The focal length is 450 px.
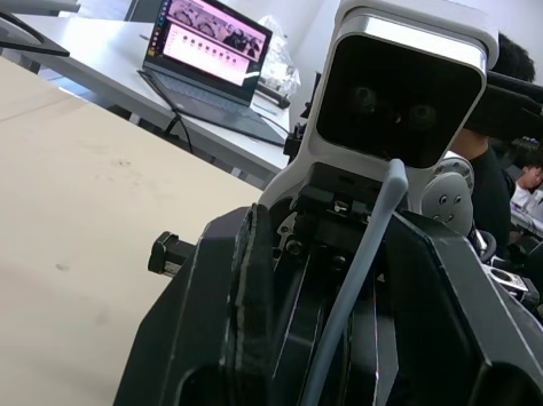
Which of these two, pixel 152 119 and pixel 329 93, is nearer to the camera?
pixel 329 93

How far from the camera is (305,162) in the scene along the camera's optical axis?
14.5 centimetres

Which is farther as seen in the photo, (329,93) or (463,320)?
(329,93)

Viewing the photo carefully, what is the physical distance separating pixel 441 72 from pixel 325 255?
0.060 metres

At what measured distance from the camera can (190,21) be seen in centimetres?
110.3

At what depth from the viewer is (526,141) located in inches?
5.20

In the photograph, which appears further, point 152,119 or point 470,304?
point 152,119

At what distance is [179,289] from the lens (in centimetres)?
6.7

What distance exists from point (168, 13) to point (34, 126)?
27.29 inches

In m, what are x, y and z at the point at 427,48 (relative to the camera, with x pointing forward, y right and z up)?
(0.105, 0.037, 0.037)

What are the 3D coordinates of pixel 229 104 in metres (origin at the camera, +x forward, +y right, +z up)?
(1.166, -0.108, 0.255)

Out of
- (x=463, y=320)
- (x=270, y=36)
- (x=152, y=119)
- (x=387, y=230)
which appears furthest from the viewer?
(x=270, y=36)

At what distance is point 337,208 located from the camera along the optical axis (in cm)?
13.1

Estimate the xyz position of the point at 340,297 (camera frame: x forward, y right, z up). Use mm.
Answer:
(89, 14, -19)

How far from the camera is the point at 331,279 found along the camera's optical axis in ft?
0.437

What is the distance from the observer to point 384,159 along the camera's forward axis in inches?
5.18

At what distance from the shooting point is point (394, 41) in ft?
0.343

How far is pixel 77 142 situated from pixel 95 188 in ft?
0.325

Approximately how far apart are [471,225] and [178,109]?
30.40 inches

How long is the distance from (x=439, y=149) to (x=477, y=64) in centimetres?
2.7

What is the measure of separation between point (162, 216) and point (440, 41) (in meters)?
0.380

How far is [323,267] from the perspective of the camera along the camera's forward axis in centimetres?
13.4

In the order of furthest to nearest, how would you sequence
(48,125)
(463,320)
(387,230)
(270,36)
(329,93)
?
(270,36), (48,125), (329,93), (387,230), (463,320)
